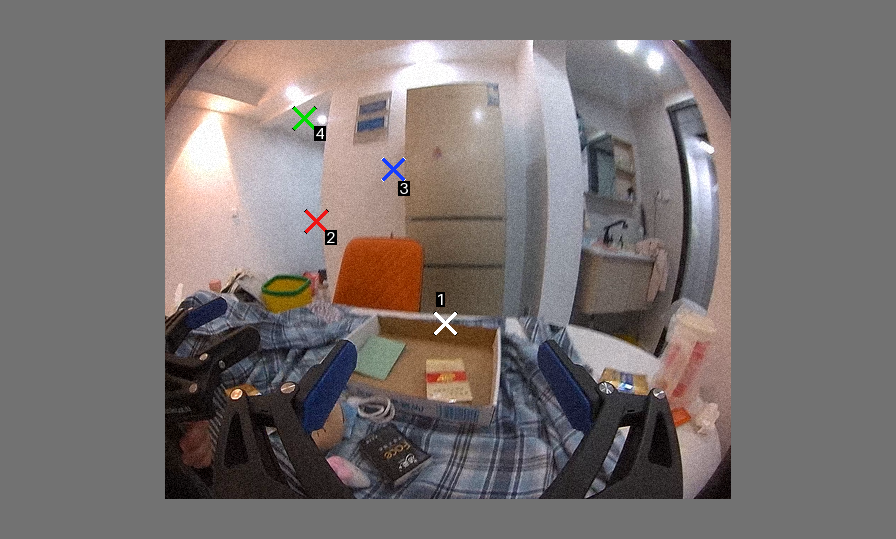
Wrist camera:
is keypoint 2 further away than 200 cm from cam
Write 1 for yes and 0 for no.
1
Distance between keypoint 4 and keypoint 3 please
~182.4 cm
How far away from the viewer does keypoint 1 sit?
~39.1 cm
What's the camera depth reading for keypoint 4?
~169.8 cm
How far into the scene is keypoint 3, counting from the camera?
~148.8 cm
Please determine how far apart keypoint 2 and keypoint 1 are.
~344.3 cm
